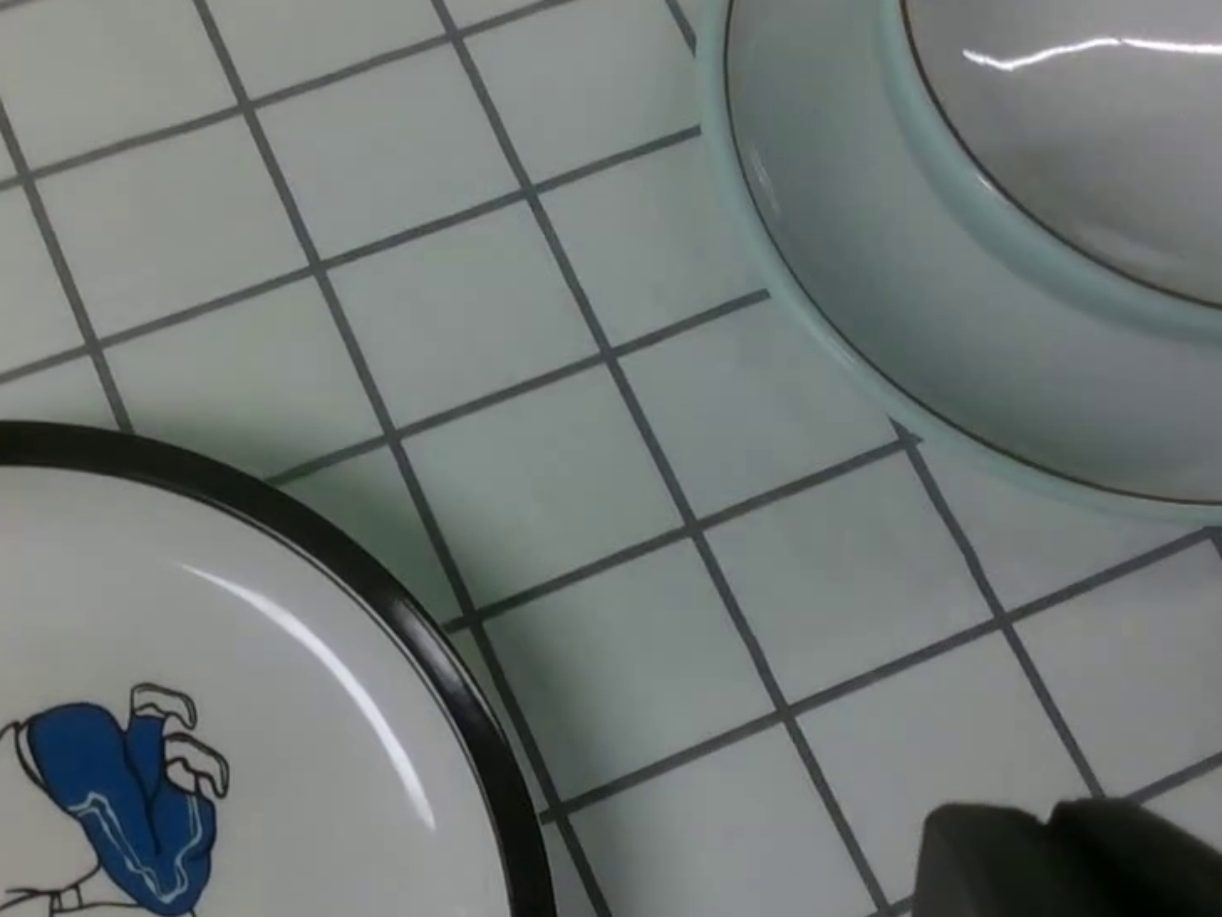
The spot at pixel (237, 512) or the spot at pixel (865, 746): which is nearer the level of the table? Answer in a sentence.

The spot at pixel (865, 746) is lower.

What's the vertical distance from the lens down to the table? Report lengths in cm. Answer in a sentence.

The camera is at 27.8 cm.

